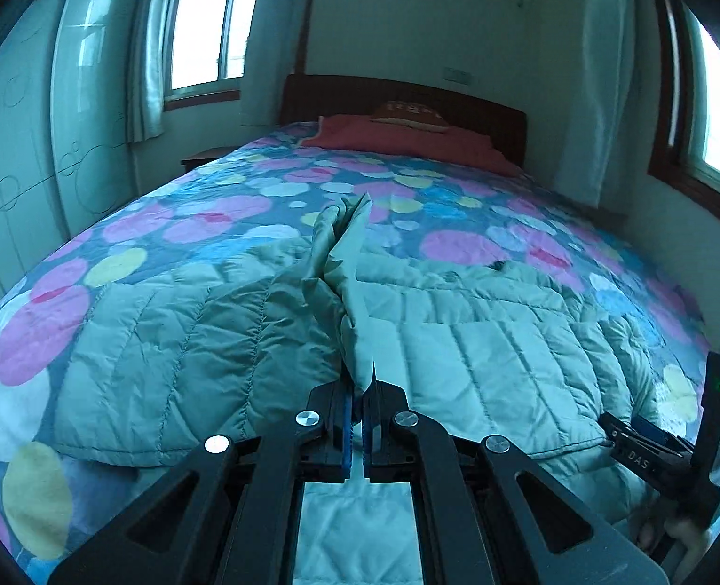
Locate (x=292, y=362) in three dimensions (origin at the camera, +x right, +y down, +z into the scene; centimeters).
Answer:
(-4.0, 4.2, 16.7)

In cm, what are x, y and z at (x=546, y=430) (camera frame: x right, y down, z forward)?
(13.2, 9.8, 15.8)

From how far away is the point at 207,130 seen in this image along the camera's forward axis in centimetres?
151.9

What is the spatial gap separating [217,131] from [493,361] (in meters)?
2.01

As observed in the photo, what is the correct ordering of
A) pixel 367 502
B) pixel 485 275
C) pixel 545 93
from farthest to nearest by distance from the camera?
pixel 545 93
pixel 485 275
pixel 367 502

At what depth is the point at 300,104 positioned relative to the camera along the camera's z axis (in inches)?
54.57

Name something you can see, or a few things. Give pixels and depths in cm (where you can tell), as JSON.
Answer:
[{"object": "pillow", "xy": [410, 114], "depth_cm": 112.0}, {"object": "dark headboard", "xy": [339, 95], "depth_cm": 135.3}, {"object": "red blanket", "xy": [405, 138], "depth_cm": 111.8}, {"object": "wardrobe", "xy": [24, 142]}, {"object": "ridge", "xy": [344, 250]}]

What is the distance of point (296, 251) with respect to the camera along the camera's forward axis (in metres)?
0.31

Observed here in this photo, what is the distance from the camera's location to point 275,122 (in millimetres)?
1417

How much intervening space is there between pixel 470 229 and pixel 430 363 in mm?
357

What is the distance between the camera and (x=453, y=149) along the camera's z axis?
3.689 ft

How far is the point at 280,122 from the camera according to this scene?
1446 millimetres

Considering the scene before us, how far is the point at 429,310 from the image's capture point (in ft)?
0.82

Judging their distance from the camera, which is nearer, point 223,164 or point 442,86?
point 223,164

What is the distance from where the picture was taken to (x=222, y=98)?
55.74 inches

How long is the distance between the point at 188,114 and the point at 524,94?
220.7 centimetres

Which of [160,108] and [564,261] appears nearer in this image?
[564,261]

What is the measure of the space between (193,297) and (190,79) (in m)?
2.25
